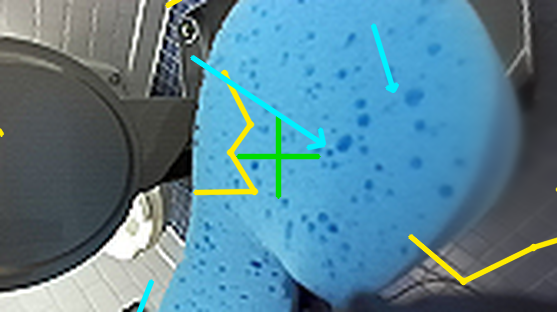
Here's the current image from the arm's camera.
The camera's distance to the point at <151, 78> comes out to 47.7 inches.
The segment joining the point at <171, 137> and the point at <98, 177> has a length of 3.3 inches.
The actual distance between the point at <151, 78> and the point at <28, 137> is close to 46.3 inches.
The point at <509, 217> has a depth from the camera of 22.9 inches.
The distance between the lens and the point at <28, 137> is 5.8 inches.
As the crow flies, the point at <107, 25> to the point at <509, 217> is 53.2 inches.
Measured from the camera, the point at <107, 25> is 42.5 inches away.
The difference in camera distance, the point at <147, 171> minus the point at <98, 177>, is 2.6 inches.
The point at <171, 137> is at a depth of 9.8 inches.
